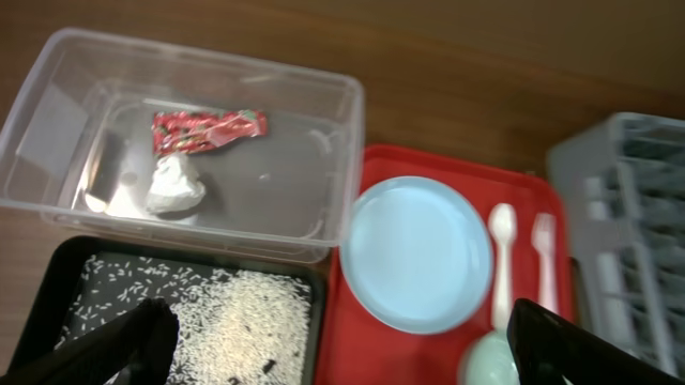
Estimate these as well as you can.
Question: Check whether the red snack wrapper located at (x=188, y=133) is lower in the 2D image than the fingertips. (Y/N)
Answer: N

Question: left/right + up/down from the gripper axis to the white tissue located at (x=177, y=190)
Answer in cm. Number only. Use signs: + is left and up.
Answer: [+17.1, -8.2]

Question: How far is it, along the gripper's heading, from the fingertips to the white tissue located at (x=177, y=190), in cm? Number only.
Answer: 24.9

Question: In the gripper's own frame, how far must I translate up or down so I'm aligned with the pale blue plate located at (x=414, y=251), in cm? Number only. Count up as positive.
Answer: -17.8

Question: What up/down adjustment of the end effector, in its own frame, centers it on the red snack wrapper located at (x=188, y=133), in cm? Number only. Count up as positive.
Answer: -4.6

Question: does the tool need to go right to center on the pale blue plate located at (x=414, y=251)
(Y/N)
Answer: Y

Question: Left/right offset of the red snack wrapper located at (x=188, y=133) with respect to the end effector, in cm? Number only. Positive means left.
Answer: +18.7

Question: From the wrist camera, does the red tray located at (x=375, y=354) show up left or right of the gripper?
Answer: right

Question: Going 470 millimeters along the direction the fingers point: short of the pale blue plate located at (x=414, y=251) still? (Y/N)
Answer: N

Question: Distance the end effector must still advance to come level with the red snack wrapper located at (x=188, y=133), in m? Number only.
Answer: 0.336

